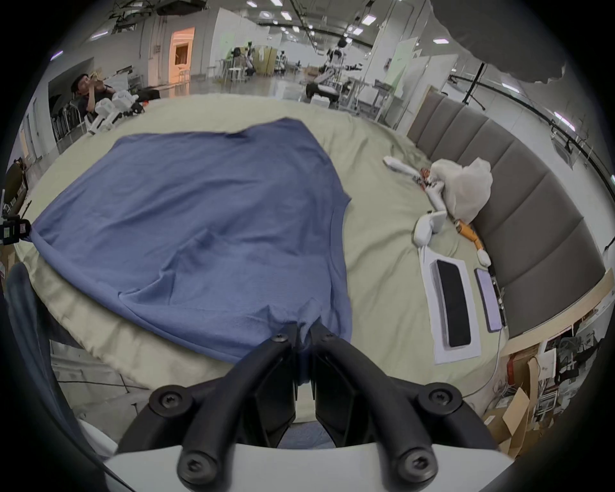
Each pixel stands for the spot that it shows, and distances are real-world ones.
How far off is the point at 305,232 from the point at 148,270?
0.719 ft

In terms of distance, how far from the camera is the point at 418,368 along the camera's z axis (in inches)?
7.06

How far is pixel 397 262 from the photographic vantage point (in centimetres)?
27.2

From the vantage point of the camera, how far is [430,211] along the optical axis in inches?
14.00

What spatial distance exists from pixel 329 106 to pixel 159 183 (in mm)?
3600

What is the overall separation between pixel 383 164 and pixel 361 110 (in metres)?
4.152

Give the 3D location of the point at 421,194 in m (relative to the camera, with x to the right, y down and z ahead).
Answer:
(0.326, -0.150, 0.444)

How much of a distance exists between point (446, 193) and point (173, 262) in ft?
2.068

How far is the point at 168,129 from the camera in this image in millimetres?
377

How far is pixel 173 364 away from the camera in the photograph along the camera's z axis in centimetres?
12.8

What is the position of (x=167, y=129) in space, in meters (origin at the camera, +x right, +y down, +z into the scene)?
(-0.440, -0.368, 0.377)

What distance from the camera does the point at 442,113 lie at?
0.538m

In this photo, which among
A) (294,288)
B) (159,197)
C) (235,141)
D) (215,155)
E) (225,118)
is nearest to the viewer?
(294,288)

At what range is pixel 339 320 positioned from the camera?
192 millimetres

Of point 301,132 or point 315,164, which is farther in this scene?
point 301,132

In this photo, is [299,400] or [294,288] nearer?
[299,400]

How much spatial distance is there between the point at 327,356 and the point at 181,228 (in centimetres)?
24.5

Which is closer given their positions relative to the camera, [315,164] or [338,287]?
[338,287]

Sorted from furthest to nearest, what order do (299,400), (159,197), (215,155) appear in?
(215,155) > (159,197) > (299,400)

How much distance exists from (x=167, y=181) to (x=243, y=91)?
14.186ft

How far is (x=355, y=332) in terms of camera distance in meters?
0.196

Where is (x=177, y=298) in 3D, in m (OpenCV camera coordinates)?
(-0.145, 0.057, 0.165)

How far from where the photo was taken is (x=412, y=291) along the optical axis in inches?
9.75
